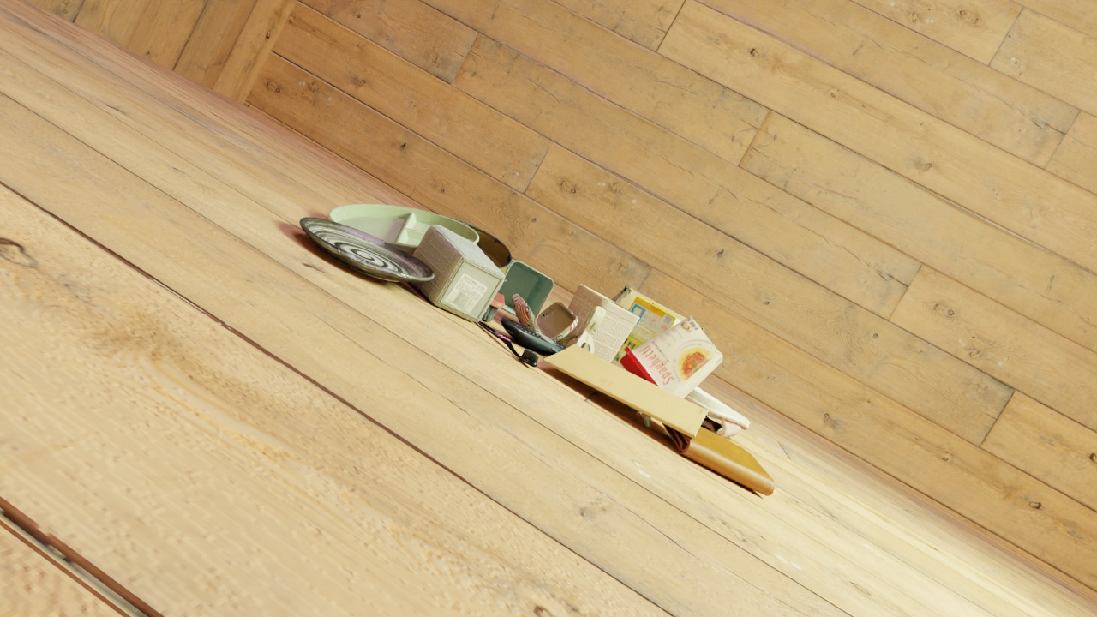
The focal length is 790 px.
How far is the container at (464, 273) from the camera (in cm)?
107.1
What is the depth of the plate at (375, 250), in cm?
98.9
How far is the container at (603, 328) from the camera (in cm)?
130.1
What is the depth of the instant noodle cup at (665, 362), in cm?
116.9
